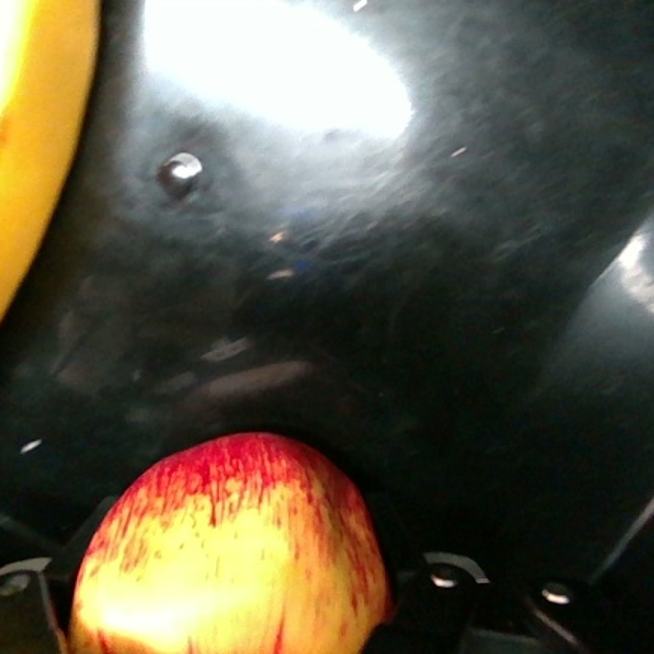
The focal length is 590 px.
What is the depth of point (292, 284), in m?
0.149
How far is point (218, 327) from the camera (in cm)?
15.2
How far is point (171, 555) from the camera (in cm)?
10.5
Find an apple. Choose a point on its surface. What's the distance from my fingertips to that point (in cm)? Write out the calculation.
Where the fingertips would meet: pixel (250, 519), depth ≈ 16.4 cm
Apple: pixel (240, 549), depth ≈ 10.5 cm
Forward = object depth − fingertip depth = 10.5 − 16.4 = -5.9 cm
Right of the fingertips ≈ 0.2 cm
Down from the fingertips ≈ -1.7 cm
Total distance = √(forward² + right² + down²) = √((-5.9)² + 0.2² + (-1.7)²) = 6.1 cm
